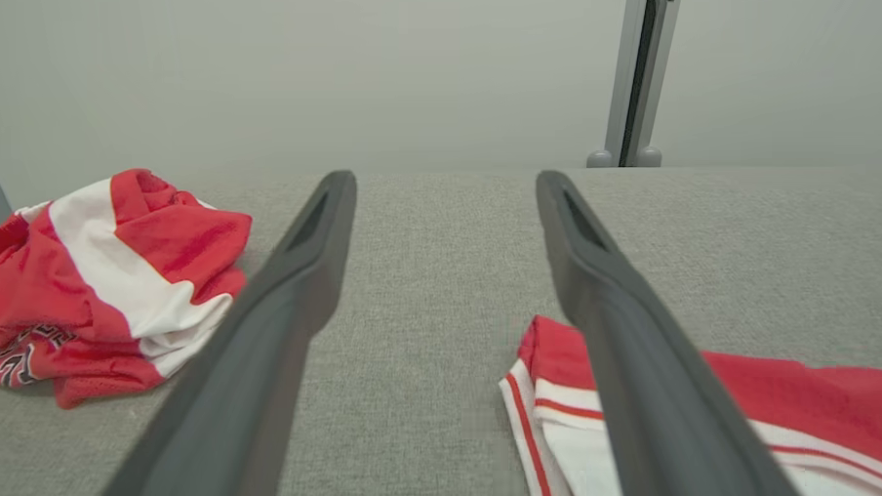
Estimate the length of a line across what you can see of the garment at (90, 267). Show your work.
Real size ≈ 12.0 cm
Edge pixels: (41, 379), (134, 169)
Size in the image = √((134 − 41)² + (379 − 169)²) = 230 px
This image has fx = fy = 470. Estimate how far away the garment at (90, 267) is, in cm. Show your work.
Distance from the camera = focal length × real size ÷ size in the image = 470 × 12.0 ÷ 230 = 24.5 cm
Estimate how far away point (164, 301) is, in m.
0.239
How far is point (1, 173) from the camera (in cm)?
78.2
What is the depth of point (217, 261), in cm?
27.2
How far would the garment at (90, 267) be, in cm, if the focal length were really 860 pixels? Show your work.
Distance from the camera = focal length × real size ÷ size in the image = 860 × 12.0 ÷ 230 = 44.9 cm
